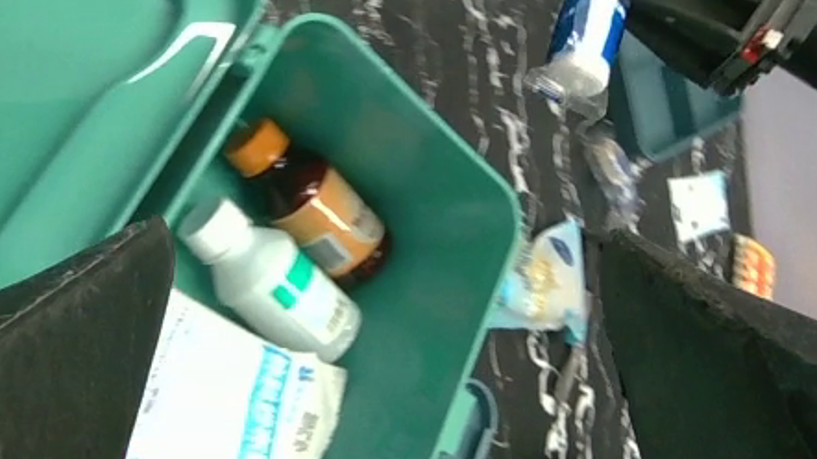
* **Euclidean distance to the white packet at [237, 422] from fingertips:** 210 mm.
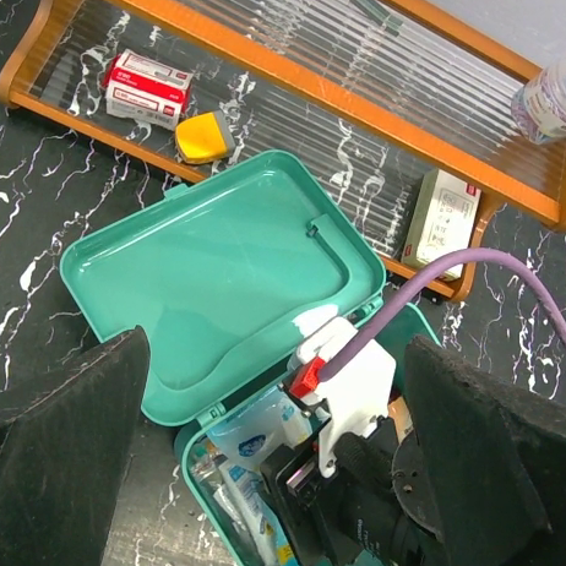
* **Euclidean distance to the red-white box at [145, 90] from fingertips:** 379 mm.
